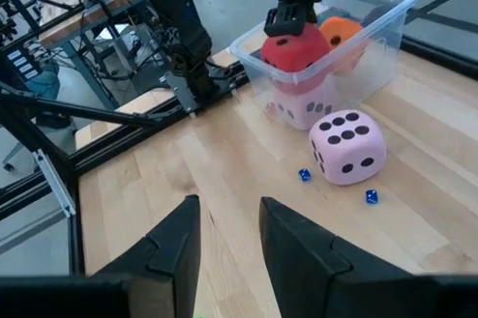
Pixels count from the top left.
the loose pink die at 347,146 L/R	Right
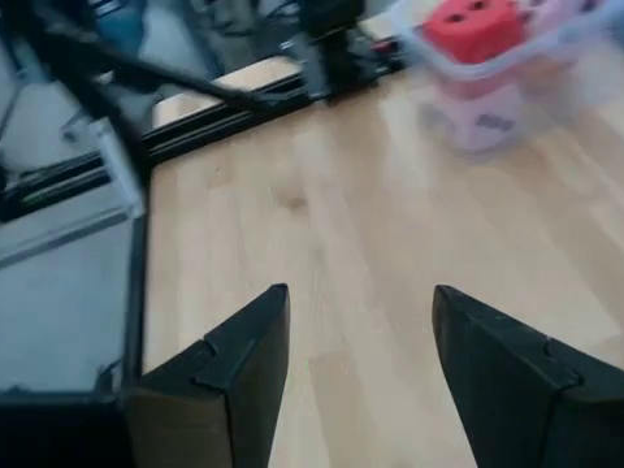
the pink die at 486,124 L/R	Right
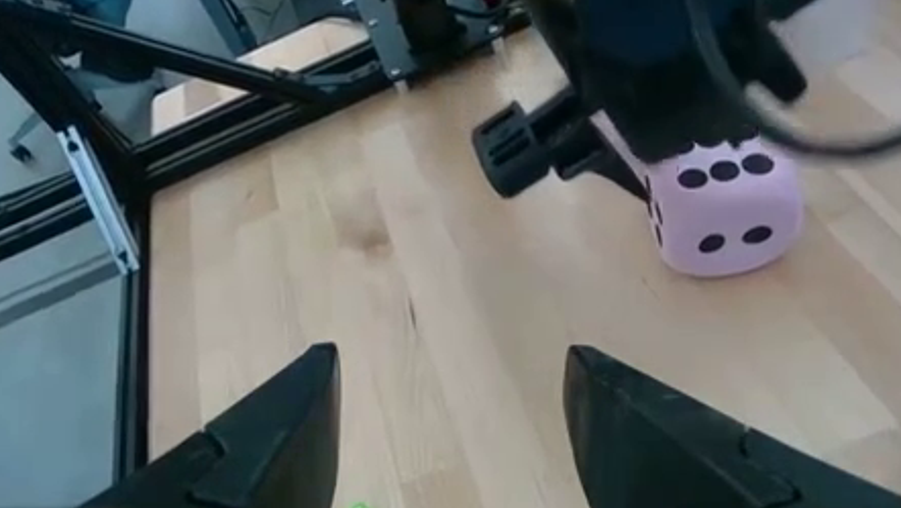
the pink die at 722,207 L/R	Right
